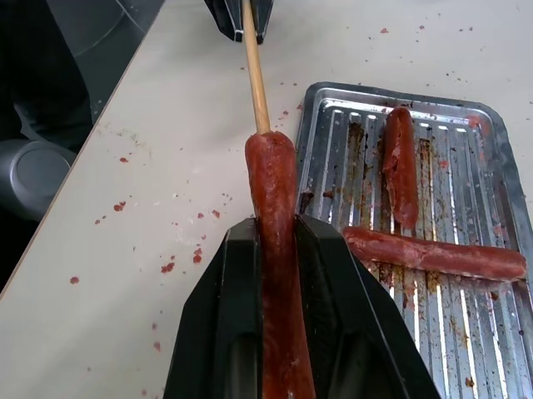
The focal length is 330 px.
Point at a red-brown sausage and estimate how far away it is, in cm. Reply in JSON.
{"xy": [398, 161], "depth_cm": 21.0}
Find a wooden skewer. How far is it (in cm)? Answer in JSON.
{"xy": [252, 51], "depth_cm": 13.4}
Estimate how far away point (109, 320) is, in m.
0.171
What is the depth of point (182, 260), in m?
0.190
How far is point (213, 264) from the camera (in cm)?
7.5
